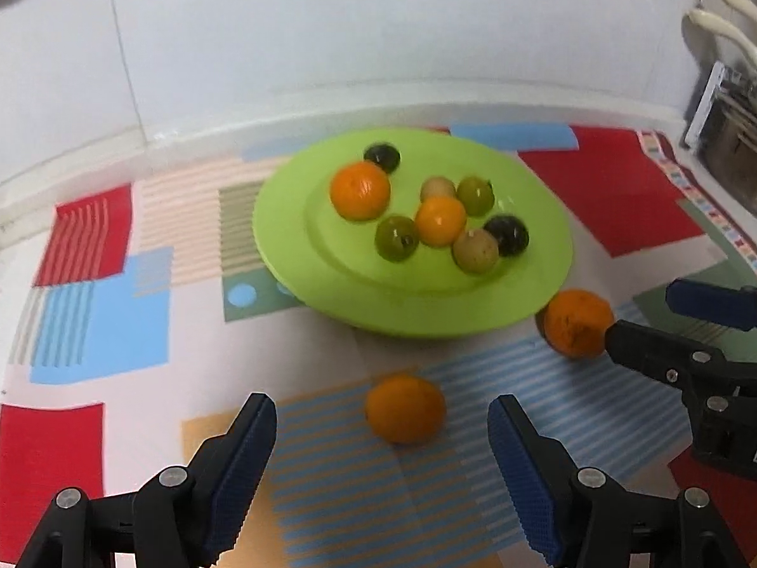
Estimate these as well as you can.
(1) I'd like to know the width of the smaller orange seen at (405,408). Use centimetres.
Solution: 3.6
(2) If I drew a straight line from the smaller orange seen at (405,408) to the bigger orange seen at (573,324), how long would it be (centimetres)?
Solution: 10.1
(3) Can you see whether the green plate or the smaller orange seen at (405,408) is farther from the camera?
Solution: green plate
